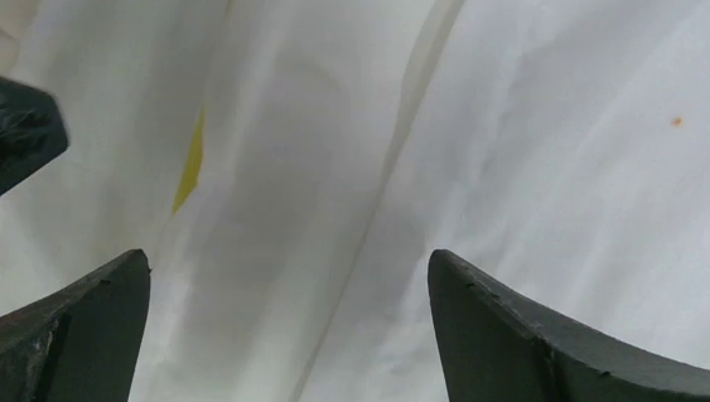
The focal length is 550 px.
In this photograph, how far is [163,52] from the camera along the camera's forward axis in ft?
0.759

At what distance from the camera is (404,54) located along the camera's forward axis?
0.181 m

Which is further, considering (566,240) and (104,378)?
(566,240)

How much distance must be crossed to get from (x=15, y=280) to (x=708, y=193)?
0.292m

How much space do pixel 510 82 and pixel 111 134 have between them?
0.168 m

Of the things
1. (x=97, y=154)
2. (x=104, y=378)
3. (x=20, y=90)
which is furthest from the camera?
(x=97, y=154)

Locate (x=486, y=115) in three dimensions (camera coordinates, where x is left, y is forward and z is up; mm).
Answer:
(-46, 198, 31)

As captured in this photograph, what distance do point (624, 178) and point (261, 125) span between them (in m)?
0.138

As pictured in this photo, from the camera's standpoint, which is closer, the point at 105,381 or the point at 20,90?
the point at 20,90

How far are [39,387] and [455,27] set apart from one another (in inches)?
6.25

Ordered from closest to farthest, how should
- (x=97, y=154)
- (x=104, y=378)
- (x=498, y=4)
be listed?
(x=104, y=378)
(x=498, y=4)
(x=97, y=154)

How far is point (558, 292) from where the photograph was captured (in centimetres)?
21.7

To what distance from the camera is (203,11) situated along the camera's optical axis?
23.1cm

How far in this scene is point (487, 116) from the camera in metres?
0.199

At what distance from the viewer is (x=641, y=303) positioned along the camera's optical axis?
0.226 m

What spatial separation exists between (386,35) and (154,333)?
0.127 meters

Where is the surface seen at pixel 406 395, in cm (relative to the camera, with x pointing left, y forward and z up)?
(-1.9, 20.9, -7.3)

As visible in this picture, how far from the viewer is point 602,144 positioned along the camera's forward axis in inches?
8.32

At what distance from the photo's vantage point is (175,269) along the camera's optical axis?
0.182 meters

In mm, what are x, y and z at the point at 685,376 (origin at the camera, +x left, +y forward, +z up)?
(-42, 74, -22)

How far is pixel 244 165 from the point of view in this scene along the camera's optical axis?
18.0 cm

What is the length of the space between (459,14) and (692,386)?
5.68 inches

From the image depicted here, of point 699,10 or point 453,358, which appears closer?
point 453,358
